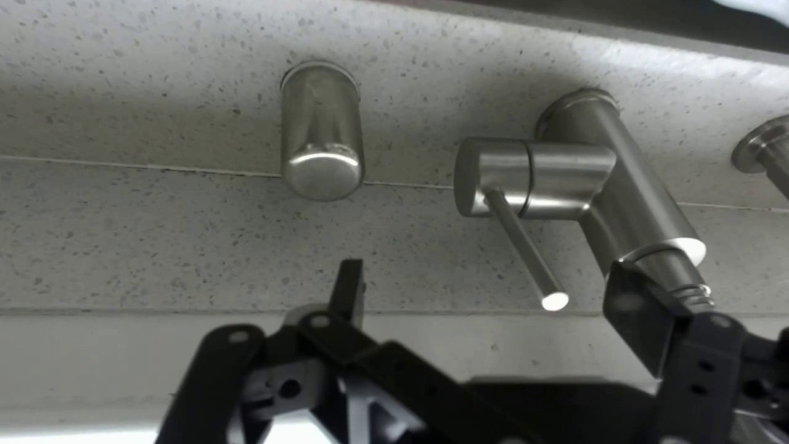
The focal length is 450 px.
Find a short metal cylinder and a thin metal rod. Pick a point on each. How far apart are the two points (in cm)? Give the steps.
Short metal cylinder: pixel (323, 136), depth: about 21.9 cm
Thin metal rod: pixel (523, 246), depth: about 19.6 cm
Gap across the image: about 10.5 cm
Depth gap = 21.9 - 19.6 = 2.3 cm
Total distance = sqrt(gap across the image^2 + depth gap^2) = sqrt(10.5^2 + 2.3^2) = 10.7 cm
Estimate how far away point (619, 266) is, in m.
0.15
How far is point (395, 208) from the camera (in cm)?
31.5
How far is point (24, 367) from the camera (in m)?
0.20
